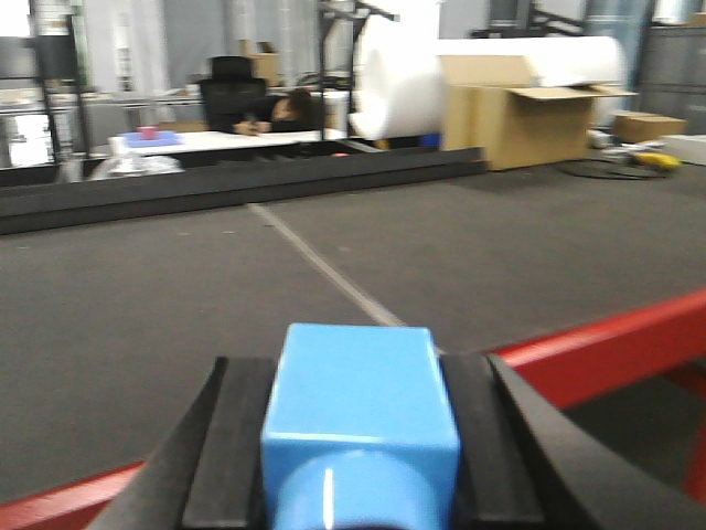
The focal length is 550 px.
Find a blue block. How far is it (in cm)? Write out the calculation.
Position in the image: (359, 385)
Endpoints: (263, 426), (457, 426)
Apparent size = 457 - 263 = 194 px
True size: about 3.0 cm
Distance = focal length * true size / apparent size = 550 * 3.0 / 194 = 8.5 cm
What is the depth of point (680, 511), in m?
0.069
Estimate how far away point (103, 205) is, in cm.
126.4
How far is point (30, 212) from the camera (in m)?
1.196
